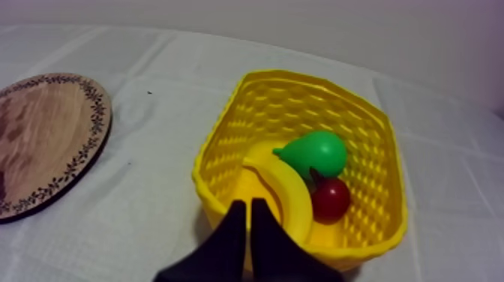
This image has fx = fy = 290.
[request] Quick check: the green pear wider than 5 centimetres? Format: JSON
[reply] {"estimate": true}
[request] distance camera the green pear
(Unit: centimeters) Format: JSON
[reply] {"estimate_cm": 31.6}
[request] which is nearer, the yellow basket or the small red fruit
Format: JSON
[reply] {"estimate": "small red fruit"}
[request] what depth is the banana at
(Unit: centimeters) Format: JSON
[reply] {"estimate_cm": 32.0}
